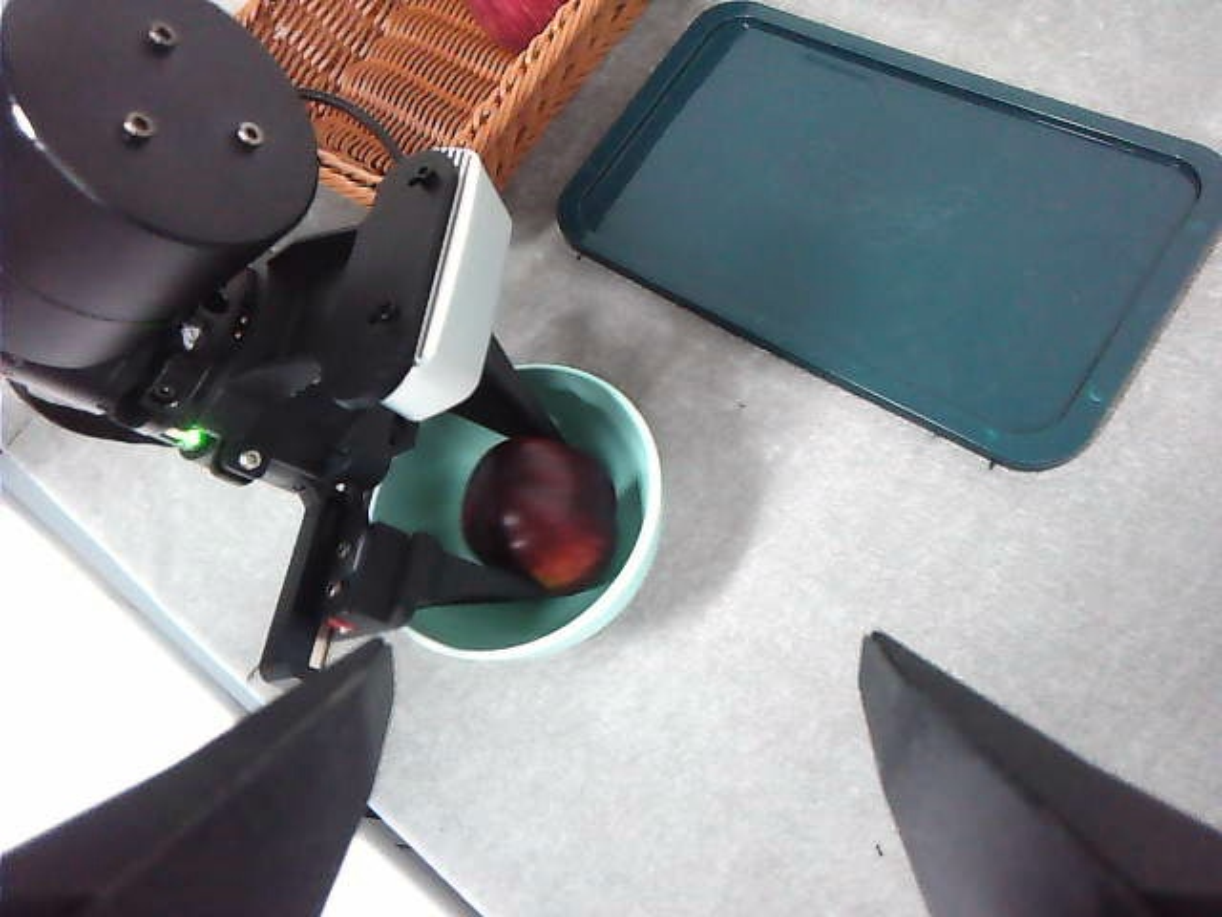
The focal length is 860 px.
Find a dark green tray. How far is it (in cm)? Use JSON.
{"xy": [900, 228], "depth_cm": 38.7}
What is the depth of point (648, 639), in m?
0.351
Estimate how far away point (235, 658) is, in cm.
39.4
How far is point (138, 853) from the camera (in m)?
0.072
